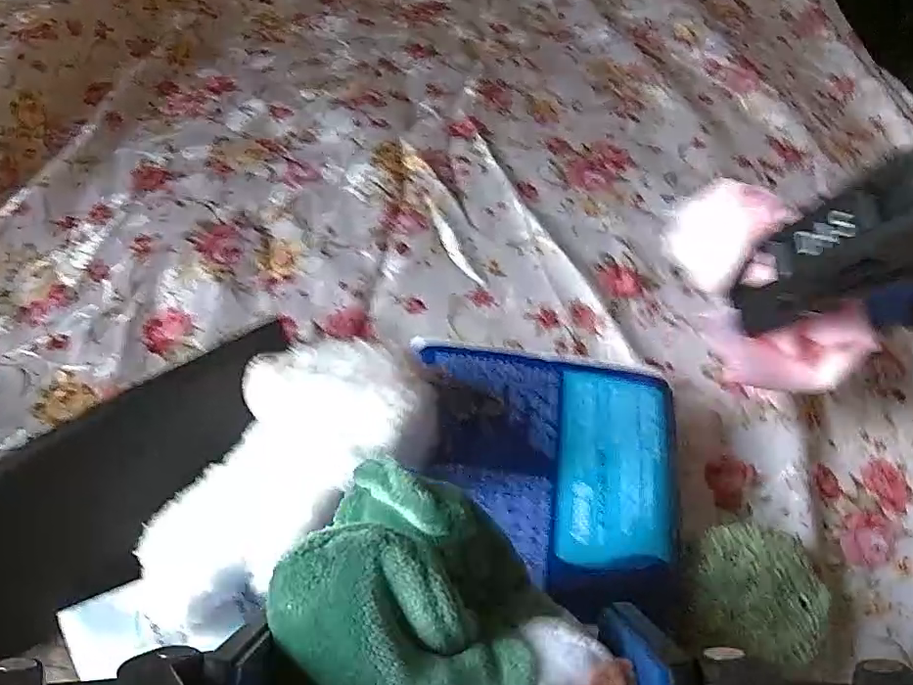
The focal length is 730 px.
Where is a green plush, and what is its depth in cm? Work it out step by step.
Location: (407, 672)
Edges: (271, 631), (535, 681)
Size in the image = √((535 − 271)² + (681 − 631)²) = 269 px
Real size ≈ 4.5 cm
Distance from the camera = focal length × real size / size in the image = 730 × 4.5 / 269 = 12.2 cm
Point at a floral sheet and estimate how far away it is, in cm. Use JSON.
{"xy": [396, 76], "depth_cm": 43.1}
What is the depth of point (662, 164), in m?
0.397
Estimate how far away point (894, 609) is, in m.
0.251
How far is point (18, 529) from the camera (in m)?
0.214
